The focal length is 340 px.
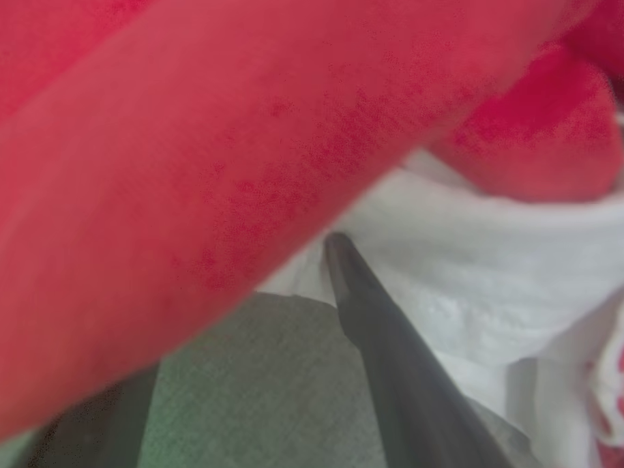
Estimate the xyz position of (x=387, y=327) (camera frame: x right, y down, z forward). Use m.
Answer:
(0.015, 0.019, 0.071)

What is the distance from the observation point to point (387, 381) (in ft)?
0.216

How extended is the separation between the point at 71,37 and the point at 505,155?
0.111 m

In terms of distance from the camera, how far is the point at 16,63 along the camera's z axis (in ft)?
0.253

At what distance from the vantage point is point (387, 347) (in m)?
0.068

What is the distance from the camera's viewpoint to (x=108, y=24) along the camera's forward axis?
8.1cm

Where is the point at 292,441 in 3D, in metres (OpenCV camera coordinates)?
(-0.006, 0.057, 0.092)

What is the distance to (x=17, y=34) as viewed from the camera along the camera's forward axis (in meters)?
0.077

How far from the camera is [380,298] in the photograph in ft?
0.253

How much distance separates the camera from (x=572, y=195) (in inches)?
2.83

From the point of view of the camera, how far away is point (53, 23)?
0.260ft

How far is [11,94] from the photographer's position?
77mm

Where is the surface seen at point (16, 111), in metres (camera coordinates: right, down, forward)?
(-0.078, -0.032, 0.077)
